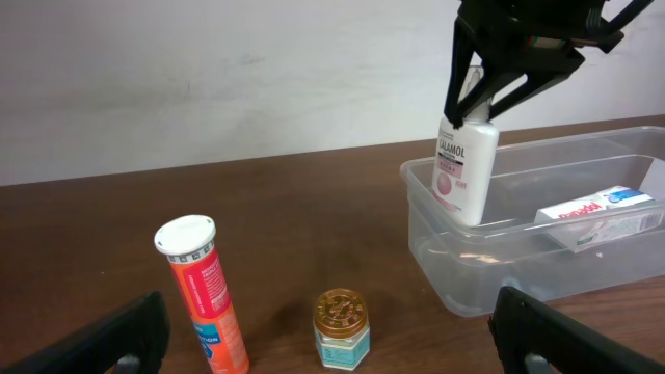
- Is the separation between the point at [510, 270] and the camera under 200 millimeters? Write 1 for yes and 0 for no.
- 0
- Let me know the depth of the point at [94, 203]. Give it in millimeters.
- 514 millimeters.
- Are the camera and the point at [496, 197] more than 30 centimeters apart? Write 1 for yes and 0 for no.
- 1
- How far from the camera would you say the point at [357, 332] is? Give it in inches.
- 9.3 inches.
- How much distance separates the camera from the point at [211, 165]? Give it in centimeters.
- 60.7 centimeters.
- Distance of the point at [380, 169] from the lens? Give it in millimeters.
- 553 millimeters.
